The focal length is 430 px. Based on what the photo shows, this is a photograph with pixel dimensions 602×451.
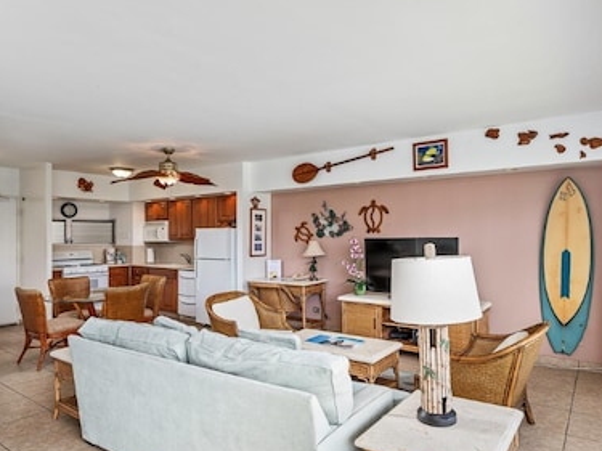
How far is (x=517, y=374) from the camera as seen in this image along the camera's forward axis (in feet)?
8.31

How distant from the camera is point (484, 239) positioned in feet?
15.3

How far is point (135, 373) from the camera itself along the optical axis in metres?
2.38

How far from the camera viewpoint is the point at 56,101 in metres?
3.52

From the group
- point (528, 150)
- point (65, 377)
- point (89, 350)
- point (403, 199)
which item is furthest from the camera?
point (403, 199)

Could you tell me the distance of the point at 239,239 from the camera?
6.15m

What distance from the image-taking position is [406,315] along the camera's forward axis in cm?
176

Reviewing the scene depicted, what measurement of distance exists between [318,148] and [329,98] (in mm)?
1846

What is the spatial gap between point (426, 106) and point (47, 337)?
433 centimetres

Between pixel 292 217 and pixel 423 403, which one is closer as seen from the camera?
pixel 423 403

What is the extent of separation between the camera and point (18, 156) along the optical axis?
578cm

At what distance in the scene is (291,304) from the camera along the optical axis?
233 inches

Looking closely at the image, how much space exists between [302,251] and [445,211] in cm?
209

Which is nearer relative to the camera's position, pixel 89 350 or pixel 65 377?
pixel 89 350

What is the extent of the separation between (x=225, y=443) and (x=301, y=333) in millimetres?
1969

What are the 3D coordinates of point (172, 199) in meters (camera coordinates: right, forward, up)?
(-2.20, 7.56, 0.42)

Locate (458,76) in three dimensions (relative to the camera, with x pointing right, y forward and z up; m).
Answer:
(1.07, 2.92, 1.00)

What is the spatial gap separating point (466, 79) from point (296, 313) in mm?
3983

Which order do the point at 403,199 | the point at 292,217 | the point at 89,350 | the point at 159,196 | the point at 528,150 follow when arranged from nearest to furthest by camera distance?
the point at 89,350, the point at 528,150, the point at 403,199, the point at 292,217, the point at 159,196

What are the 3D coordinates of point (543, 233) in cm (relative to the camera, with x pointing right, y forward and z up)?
(249, 431, -9)

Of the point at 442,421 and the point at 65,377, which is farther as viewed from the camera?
the point at 65,377

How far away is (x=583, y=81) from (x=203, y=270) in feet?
17.2

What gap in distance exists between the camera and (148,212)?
8.11m
